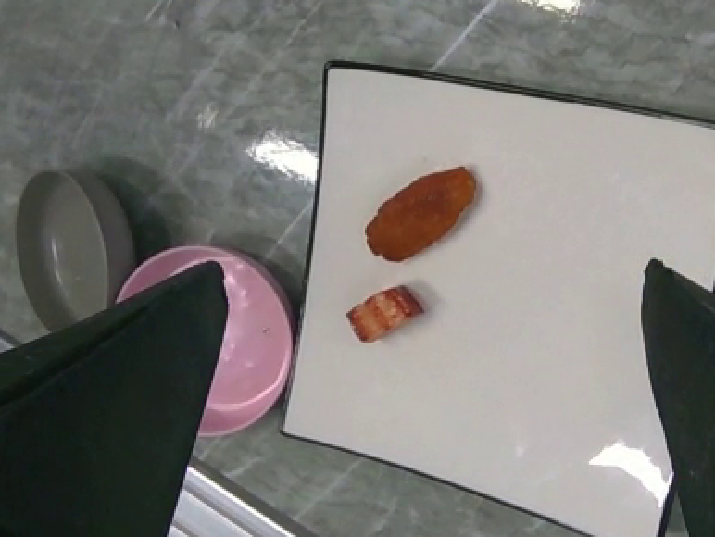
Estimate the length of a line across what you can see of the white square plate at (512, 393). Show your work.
Real size ≈ 21.2 cm
Edges: (465, 485), (540, 93)
Size in pixels = sqrt((540 - 465)^2 + (485 - 93)^2) = 399 px
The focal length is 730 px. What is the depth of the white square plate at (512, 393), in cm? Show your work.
Distance from the camera = focal length * real size / size in pixels = 730 * 21.2 / 399 = 38.8 cm
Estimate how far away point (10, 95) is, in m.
0.491
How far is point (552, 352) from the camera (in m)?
0.372
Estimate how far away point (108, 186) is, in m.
0.470
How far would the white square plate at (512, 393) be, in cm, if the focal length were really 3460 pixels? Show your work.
Distance from the camera = focal length * real size / size in pixels = 3460 * 21.2 / 399 = 183.8 cm
